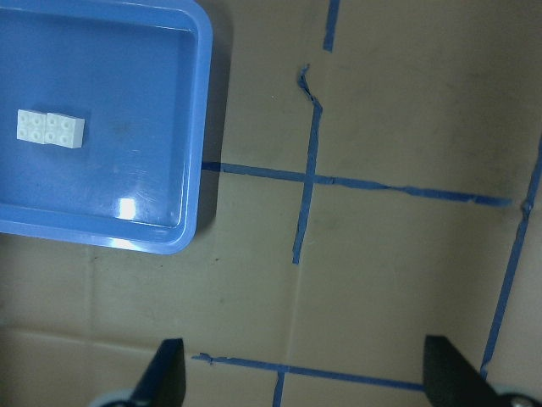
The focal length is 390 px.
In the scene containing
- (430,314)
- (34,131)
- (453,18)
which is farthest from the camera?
(430,314)

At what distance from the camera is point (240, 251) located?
45.4cm

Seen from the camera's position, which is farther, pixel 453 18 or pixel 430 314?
pixel 430 314

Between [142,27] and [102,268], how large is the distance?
0.276m

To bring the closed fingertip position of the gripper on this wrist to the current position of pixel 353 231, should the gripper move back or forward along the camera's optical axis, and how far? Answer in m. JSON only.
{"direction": "forward", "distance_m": 0.280}

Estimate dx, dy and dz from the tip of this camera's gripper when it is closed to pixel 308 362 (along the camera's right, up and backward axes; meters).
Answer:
(0.032, -0.135, -0.317)

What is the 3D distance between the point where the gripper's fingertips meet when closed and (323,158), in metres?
0.290

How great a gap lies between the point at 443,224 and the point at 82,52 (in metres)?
0.432

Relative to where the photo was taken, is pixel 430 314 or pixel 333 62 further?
pixel 430 314

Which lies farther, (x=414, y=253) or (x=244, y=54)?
(x=414, y=253)

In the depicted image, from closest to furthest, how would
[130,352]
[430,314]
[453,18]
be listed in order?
[453,18] < [430,314] < [130,352]

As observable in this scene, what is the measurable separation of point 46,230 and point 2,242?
8.8 cm

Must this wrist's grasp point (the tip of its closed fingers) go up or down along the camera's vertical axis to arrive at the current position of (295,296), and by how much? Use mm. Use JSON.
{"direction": "down", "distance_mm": 51}

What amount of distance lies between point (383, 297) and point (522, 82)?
0.269 metres

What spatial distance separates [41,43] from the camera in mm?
423

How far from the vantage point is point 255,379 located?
1.595ft

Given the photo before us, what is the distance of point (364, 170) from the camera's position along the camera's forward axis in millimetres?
426

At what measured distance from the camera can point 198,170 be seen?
40.7 cm

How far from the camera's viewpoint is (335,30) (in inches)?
15.75

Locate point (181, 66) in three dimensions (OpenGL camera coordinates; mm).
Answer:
(-96, 145, -417)

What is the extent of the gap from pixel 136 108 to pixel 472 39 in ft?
1.165

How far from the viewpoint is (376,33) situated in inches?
15.67

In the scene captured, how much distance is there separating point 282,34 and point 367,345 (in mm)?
362

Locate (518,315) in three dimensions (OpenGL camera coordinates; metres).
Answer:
(0.280, -0.128, -0.447)

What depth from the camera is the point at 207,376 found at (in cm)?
49.0

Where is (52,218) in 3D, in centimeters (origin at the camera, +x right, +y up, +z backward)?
(-25.2, -1.7, -45.2)

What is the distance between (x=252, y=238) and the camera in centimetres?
45.0
